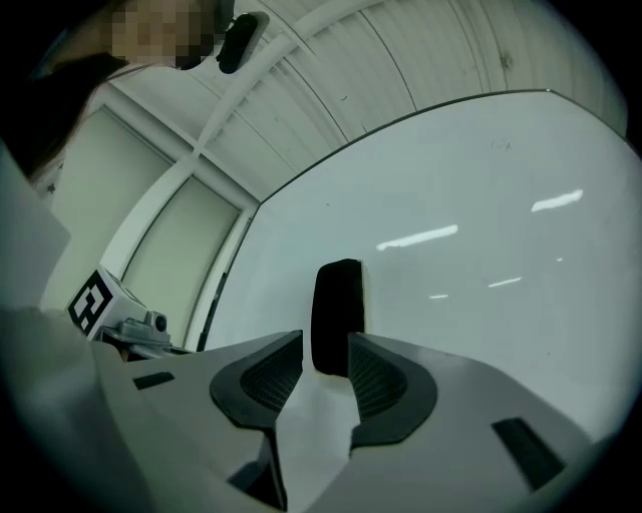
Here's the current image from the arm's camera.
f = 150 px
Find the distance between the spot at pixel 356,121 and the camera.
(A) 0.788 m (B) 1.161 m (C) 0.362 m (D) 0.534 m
(B) 1.161 m
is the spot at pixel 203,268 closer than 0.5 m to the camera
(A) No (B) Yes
(A) No
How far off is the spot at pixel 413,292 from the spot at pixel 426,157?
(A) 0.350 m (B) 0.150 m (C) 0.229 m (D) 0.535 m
(C) 0.229 m
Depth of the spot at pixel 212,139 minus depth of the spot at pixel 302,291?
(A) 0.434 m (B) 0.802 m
(B) 0.802 m
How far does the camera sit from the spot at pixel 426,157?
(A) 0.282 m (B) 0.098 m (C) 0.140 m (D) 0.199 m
(D) 0.199 m
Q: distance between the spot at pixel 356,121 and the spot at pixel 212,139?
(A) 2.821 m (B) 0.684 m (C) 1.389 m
(C) 1.389 m
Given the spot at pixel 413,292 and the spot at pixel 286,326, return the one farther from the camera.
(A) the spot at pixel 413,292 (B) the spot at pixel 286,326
(B) the spot at pixel 286,326
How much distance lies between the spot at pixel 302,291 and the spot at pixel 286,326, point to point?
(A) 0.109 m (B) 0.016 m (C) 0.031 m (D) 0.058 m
(D) 0.058 m
